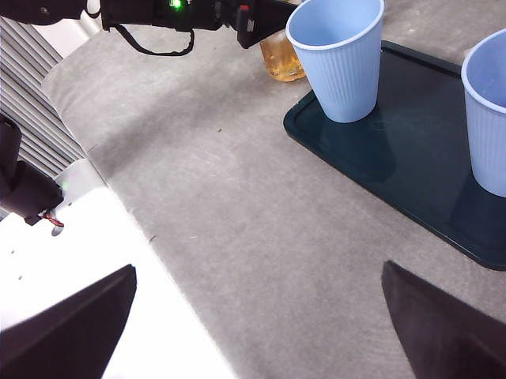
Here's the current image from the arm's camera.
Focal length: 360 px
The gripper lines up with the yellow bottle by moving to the right.
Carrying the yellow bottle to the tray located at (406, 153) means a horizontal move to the right in the frame.
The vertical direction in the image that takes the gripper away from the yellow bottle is down.
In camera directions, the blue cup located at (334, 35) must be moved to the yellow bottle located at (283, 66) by 4.7 cm left, 0.9 cm down and 6.6 cm forward.
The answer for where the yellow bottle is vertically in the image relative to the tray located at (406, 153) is up.
